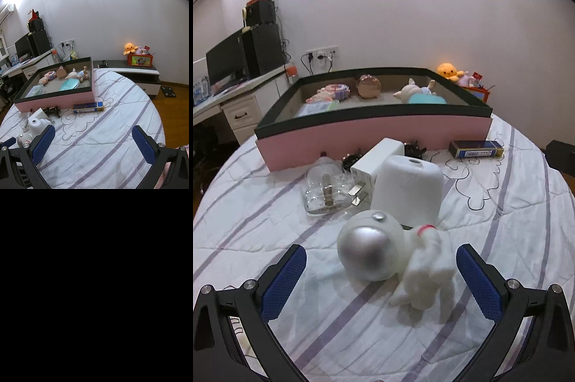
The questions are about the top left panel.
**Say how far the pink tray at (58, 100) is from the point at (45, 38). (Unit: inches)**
53.3 in

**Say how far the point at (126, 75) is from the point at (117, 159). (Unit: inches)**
39.9 in

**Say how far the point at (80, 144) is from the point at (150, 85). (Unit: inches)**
44.5 in

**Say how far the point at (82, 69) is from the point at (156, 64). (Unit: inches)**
52.4 in

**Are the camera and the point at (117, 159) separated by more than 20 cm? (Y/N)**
N

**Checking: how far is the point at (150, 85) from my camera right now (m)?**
1.000 m

